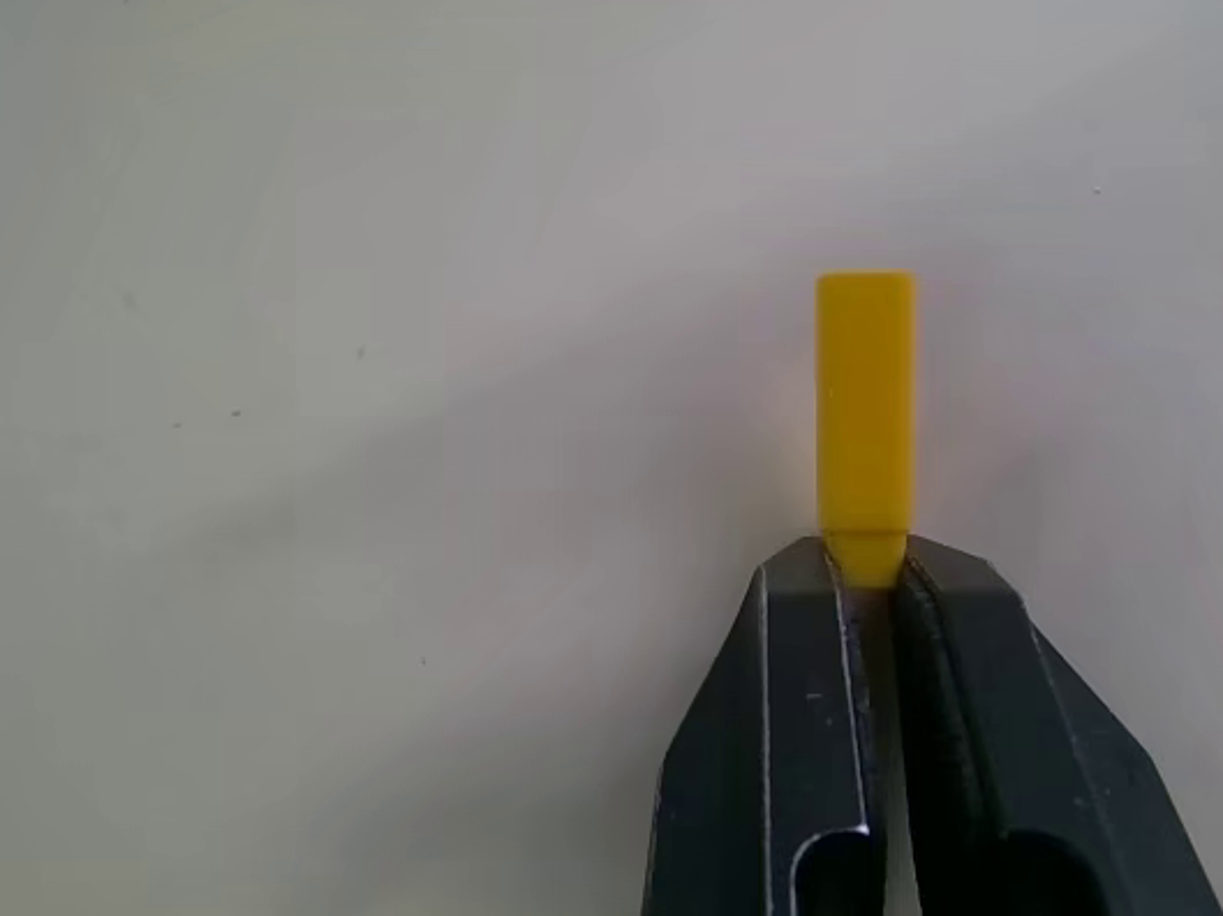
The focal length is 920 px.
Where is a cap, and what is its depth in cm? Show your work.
Position in the image: (865, 415)
Opposite edges: (865, 271), (865, 586)
Span in pixels = 586 - 271 = 315 px
True span: about 3.1 cm
Distance from the camera = focal length * true span / span in pixels = 920 * 3.1 / 315 = 9.1 cm
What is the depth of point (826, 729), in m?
0.066
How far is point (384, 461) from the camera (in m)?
0.110
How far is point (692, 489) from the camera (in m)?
0.107
